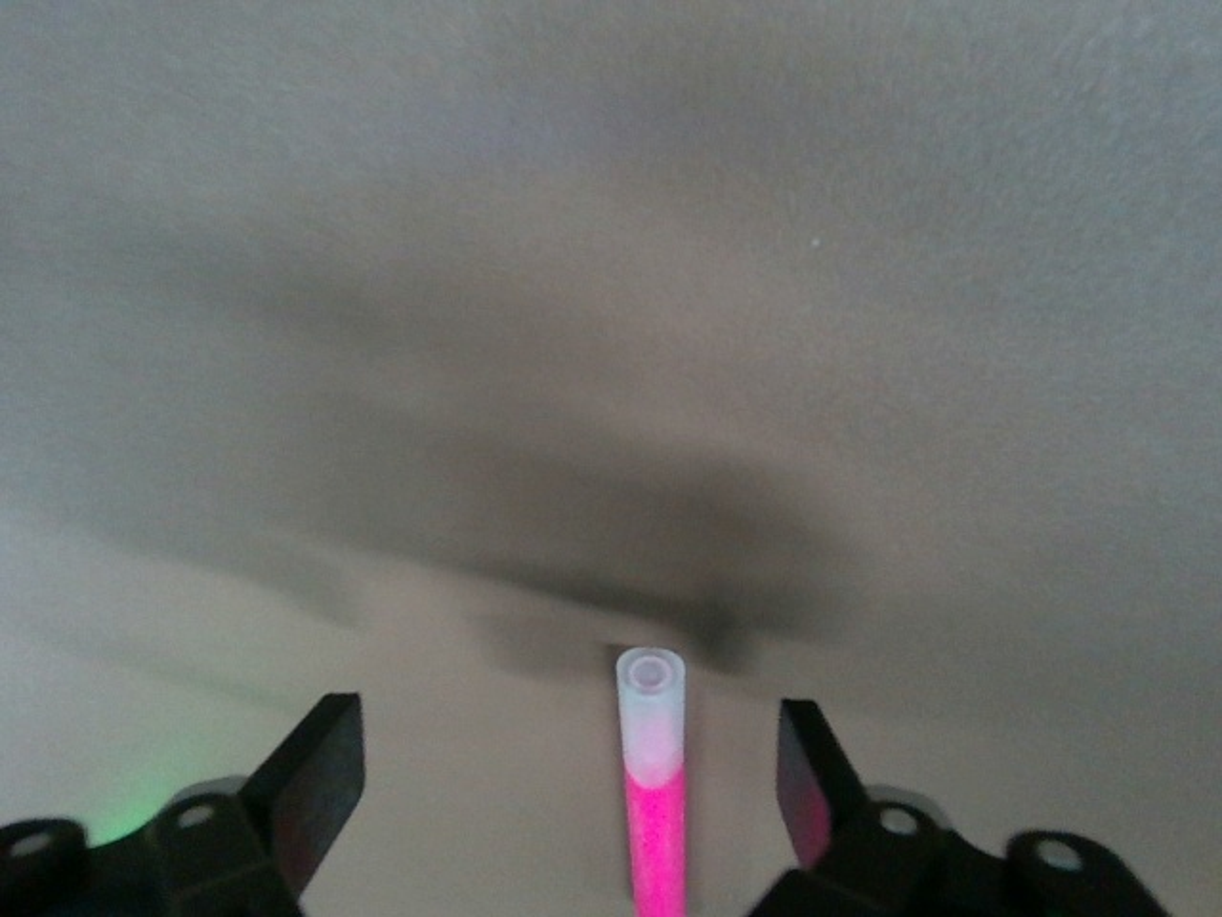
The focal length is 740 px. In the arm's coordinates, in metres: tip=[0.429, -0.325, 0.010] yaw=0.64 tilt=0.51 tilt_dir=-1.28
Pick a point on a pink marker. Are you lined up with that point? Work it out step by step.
Pink marker: at (650, 803)
Going straight down, the gripper lands at: (590, 670)
Offset right in the picture ≈ 0.017 m
Offset up in the picture ≈ -0.041 m
Picture right, in the arm's axes = (cos(yaw), sin(yaw)) = (cos(0.64), sin(0.64)) = (0.802, 0.597)
Picture up, in the arm's axes = (-sin(yaw), cos(yaw)) = (-0.597, 0.802)
Move = offset right * picture right + offset up * picture up = 0.017 * (0.802, 0.597) + (-0.041) * (-0.597, 0.802) = (0.038, -0.023) m
New position = tip + move = (0.429, -0.325) + (0.038, -0.023) = (0.467, -0.348) m
Length of the move = sqrt(0.038^2 + (-0.023)^2) = 0.044 m
Lined up (within 0.02 m)? 0.044 >= 0.02, so no
